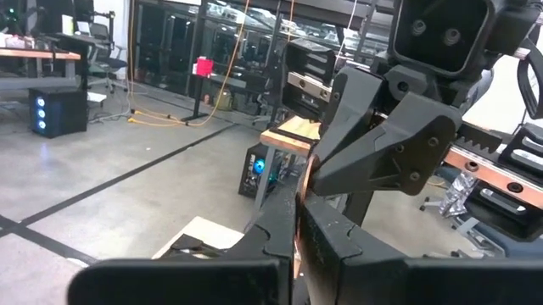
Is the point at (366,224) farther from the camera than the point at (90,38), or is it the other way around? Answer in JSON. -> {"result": "point at (90,38)"}
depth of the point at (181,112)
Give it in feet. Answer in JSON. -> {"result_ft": 15.7}
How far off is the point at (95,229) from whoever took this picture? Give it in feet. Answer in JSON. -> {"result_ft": 6.1}
